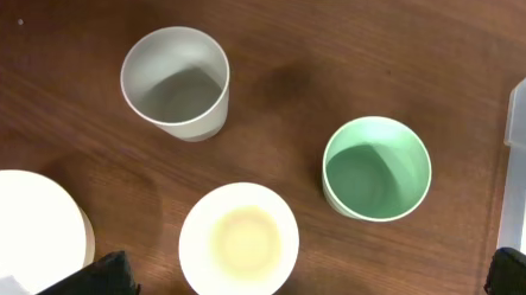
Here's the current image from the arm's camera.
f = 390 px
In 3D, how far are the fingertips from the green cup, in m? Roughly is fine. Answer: The distance separating the green cup from the fingertips is 0.26 metres.
